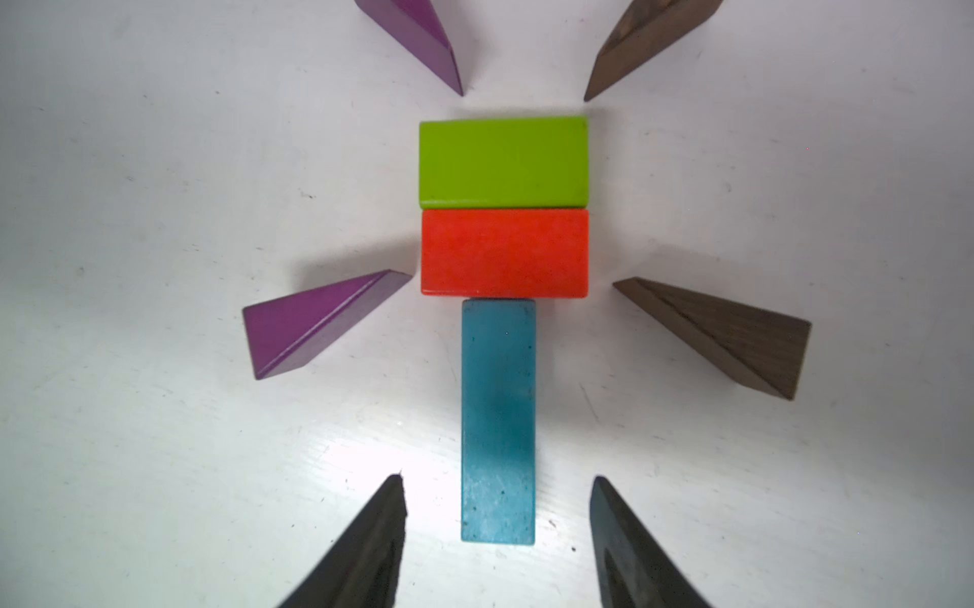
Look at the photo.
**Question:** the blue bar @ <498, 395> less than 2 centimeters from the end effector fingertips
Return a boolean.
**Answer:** false

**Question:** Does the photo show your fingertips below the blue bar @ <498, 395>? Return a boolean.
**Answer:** true

